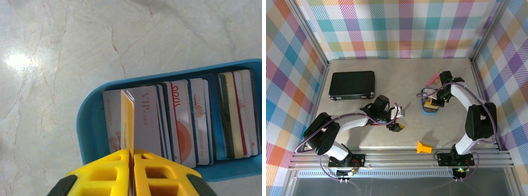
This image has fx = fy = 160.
How far away along the pointing direction is the blue oval tray near (92,135) from the gripper fingertips?
Answer: 6 cm.
Would lining up on the blue oval tray near (92,135) mean heading right? Write 1 for yes and 0 for no.
Answer: 0
